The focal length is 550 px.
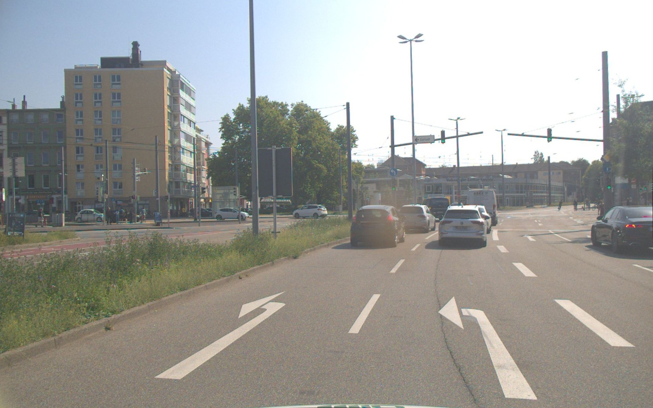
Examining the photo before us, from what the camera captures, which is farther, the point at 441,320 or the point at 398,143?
the point at 398,143

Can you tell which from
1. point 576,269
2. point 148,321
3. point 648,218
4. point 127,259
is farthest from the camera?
point 648,218

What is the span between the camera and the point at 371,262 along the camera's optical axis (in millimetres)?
14409

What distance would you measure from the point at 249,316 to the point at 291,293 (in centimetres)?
188

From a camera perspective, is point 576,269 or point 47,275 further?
point 576,269

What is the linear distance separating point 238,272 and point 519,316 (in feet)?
19.4

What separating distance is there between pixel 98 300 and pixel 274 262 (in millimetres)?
6424

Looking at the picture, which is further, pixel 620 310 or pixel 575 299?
pixel 575 299

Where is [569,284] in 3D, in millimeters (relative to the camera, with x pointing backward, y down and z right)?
(-10712, 1548, 4640)

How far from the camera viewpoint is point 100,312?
717cm

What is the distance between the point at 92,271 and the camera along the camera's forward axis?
313 inches

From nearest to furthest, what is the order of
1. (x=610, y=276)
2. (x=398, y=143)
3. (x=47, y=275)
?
(x=47, y=275), (x=610, y=276), (x=398, y=143)

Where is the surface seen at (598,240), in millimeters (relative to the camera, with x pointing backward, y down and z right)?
(-20216, 1401, 9827)

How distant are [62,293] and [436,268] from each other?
26.8 feet

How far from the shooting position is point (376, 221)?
19099mm

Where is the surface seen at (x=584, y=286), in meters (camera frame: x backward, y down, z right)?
(-10.29, 1.54, 4.73)

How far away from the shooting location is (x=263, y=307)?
8.17 meters

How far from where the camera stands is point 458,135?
37.2 meters

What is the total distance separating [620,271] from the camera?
12.7m

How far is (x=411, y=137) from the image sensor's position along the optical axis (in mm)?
37289

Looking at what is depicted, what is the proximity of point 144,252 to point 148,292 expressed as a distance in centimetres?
336

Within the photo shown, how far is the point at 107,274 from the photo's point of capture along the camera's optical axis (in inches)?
381

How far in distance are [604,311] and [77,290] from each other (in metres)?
7.46
